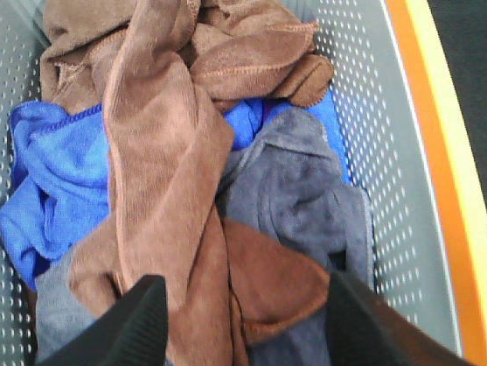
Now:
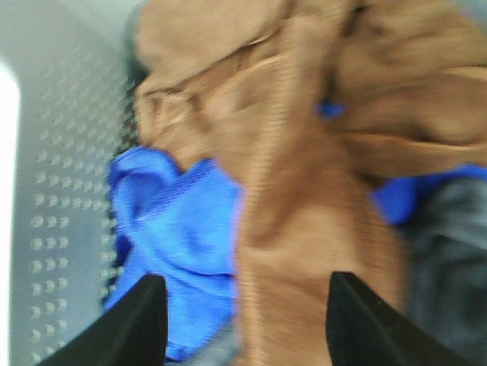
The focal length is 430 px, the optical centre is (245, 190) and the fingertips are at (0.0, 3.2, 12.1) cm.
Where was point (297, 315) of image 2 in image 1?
[149, 174]
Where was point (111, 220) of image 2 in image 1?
[10, 156]
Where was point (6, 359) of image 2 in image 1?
out of view
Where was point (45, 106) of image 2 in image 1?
out of view
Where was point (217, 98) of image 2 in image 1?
[101, 49]
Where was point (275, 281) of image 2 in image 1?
[134, 148]
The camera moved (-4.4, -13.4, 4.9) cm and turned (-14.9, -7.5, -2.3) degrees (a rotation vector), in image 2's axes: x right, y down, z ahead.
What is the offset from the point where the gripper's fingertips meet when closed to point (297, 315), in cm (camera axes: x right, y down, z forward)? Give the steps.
Same point in image 1: (149, 174)
Lens distortion: small
Without the rotation = (149, 174) rotated by (14.9, 7.5, 2.3) degrees = (207, 57)
Disparity in y = 57 - 315 = -258 px
Pixels from centre = 57 - 190 = -133 px
Depth = (focal length * move down - pixels from centre * move ahead) / disparity = (430 * (-13.4) - (-133) * 4.9) / (-258) = (-5762 - (-651.7)) / (-258) = -5110.3 / (-258) = 19.8 cm
Right of the camera = (x - centre x) * depth / focal length = (297 - 245) * 19.8 / 430 = 2.4 cm
Down from the camera = (y - centre y) * depth / focal length = (315 - 190) * 19.8 / 430 = 5.8 cm
Offset = (right, down, depth) - fingertips = (2.4, 5.8, 19.8) - (0.0, 3.2, 12.1) = (2.4, 2.6, 7.7) cm
Between the fingers? no
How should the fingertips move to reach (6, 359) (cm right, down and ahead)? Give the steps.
Same point in image 1: out of view, so can't triangulate
Depth by eye ~ 17.1 cm
Right of the camera ~ -9.4 cm
Down from the camera ~ 6.6 cm
Offset = (right, down, depth) - fingertips = (-9.4, 6.6, 17.1) - (0.0, 3.2, 12.1) = (-9.4, 3.4, 5.0) cm
Between the fingers? no
